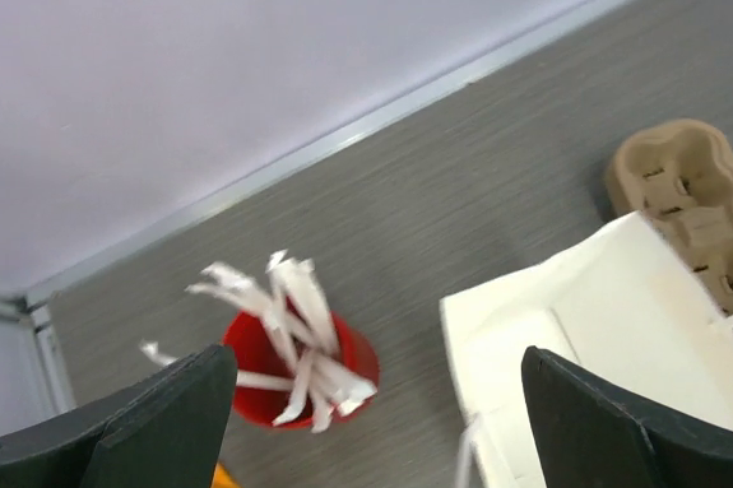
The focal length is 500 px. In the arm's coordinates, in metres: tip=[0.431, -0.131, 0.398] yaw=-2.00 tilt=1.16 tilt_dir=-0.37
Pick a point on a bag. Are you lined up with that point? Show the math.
Bag: at (681, 340)
Where the gripper would land, going straight down: (436, 410)
Error right in the image ~ 0.155 m
Error up in the image ~ 0.028 m
Image right, in the arm's axes = (cos(yaw), sin(yaw)) = (cos(-2.00), sin(-2.00)) = (-0.416, -0.909)
Image up, in the arm's axes = (-sin(yaw), cos(yaw)) = (0.909, -0.416)
Move = error right * image right + error up * image up = 0.155 * (-0.416, -0.909) + 0.028 * (0.909, -0.416) = (-0.039, -0.153) m
New position = tip + move = (0.431, -0.131) + (-0.039, -0.153) = (0.392, -0.284) m
Distance to move = sqrt((-0.039)**2 + (-0.153)**2) = 0.158 m
Lined up (within 0.02 m)? 0.158 >= 0.02, so no
